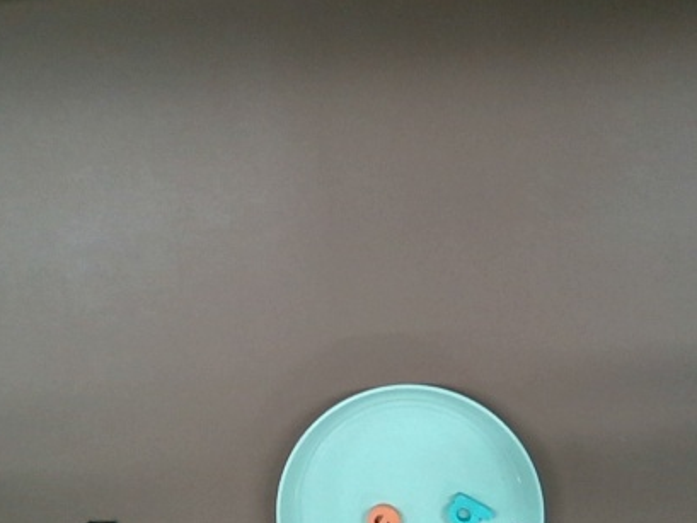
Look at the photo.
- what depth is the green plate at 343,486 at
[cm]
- The camera is 49.9 cm from the green plate at 343,486.
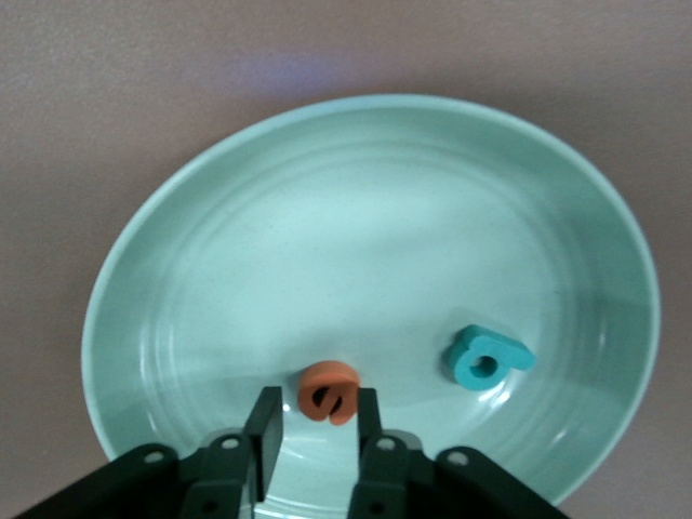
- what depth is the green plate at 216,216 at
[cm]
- The camera is 13.3 cm from the green plate at 216,216.
